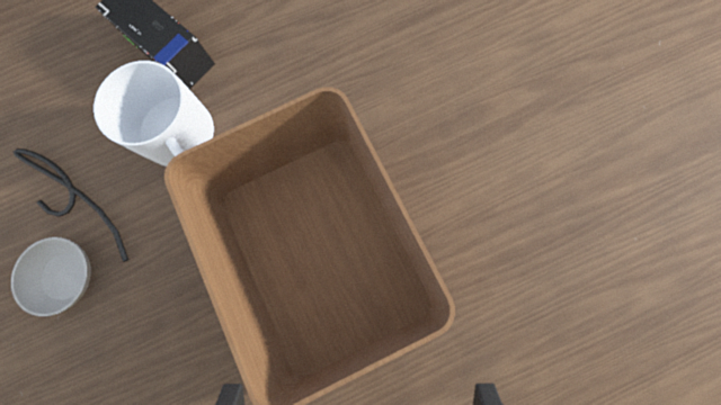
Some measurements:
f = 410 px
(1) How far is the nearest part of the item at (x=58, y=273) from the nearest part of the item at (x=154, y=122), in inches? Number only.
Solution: 5
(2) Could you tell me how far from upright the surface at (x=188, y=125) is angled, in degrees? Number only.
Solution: 1
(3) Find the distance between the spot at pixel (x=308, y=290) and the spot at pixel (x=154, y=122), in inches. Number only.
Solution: 11
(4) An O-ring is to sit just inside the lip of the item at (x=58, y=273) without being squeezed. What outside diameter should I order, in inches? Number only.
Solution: 3
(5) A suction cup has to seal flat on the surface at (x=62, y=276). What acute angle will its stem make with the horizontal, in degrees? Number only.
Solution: 90
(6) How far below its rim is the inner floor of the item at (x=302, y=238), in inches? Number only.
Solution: 5
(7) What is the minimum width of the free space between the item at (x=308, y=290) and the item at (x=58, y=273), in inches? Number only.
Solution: 6
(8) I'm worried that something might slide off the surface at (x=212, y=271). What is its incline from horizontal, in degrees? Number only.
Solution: 90
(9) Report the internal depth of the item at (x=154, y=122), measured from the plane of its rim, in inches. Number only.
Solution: 3
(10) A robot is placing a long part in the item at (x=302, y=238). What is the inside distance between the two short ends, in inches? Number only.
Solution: 9
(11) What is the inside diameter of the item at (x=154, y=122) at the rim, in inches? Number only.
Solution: 3
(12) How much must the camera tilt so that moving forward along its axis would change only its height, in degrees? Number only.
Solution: 12
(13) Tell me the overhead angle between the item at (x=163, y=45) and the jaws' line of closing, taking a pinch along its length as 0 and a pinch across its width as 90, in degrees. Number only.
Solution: 42
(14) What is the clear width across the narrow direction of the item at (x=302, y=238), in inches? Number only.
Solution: 6
